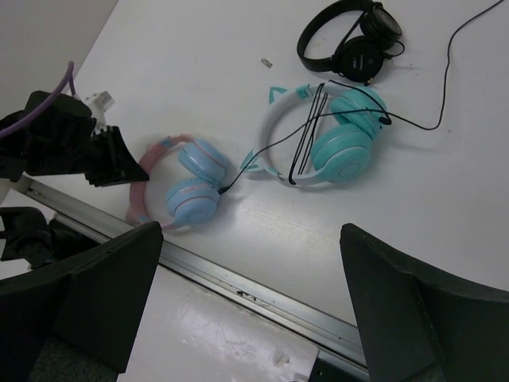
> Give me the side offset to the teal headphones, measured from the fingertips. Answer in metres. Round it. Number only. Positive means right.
0.11
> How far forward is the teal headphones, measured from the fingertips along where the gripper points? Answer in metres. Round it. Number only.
0.23
